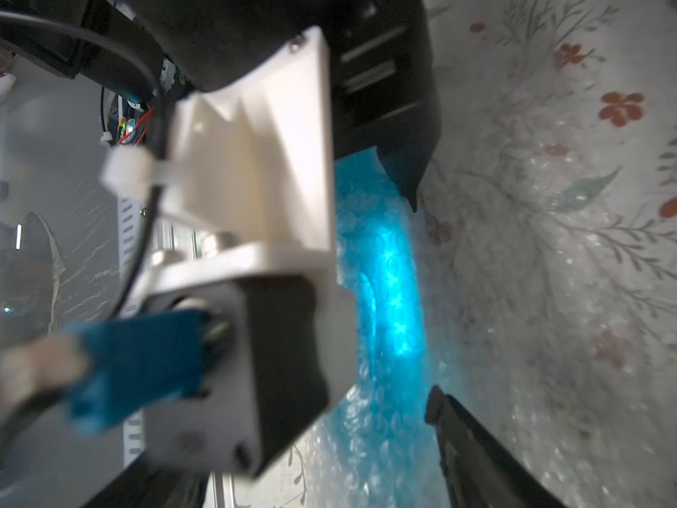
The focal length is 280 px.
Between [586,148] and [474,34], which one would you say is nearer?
[586,148]

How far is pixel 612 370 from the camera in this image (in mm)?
127

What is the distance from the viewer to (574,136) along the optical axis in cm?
14.0

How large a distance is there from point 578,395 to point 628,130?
113mm

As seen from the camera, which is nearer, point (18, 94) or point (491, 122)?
point (491, 122)

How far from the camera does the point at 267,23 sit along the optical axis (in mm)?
69

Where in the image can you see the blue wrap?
[392,271]

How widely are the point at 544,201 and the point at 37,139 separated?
2.120ft

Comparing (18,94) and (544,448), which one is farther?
(18,94)

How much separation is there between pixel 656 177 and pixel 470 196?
0.235 ft

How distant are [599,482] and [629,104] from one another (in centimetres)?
15.5

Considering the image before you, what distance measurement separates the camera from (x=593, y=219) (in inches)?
5.29

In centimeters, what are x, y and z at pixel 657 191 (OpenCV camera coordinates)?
(13.6, -2.5, 12.7)

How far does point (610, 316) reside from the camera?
0.129 metres

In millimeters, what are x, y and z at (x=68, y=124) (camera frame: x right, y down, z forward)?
(-373, -167, 376)

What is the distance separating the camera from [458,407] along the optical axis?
82mm

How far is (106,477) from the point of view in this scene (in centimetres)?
26.3

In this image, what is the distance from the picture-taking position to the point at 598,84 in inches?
5.45
